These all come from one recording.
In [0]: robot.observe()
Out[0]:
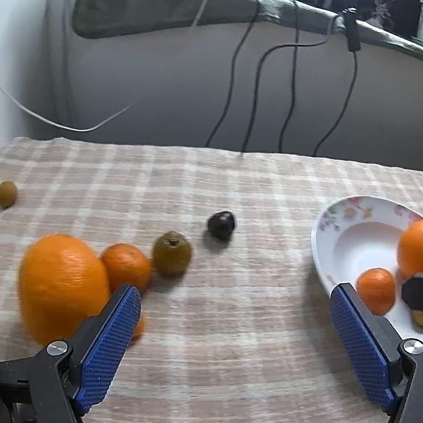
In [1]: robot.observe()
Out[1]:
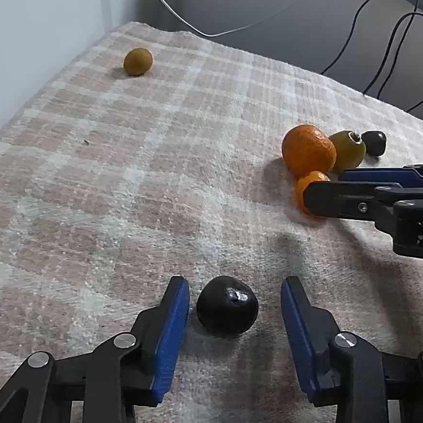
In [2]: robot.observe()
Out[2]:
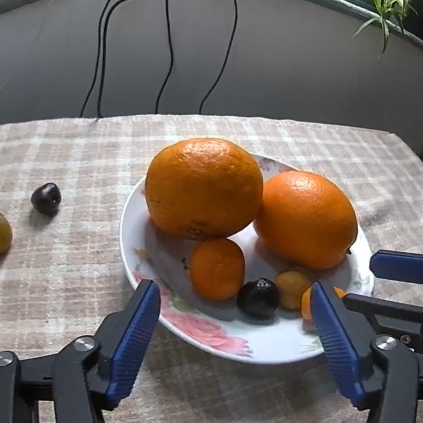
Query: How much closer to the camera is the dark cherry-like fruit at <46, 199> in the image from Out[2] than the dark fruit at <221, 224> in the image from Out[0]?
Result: 57 millimeters.
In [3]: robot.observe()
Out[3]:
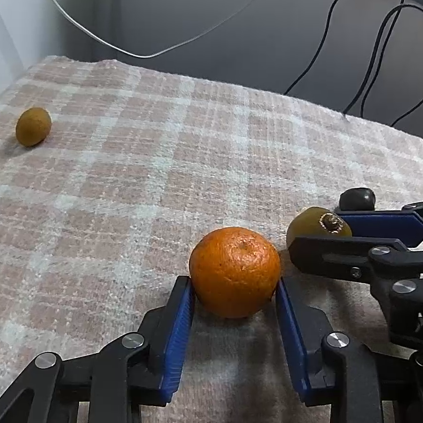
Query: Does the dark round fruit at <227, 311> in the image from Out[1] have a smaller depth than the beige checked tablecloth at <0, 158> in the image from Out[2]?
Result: Yes.
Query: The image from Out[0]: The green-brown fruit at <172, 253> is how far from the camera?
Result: 212 millimeters.
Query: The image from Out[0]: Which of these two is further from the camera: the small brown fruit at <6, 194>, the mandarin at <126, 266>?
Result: The small brown fruit.
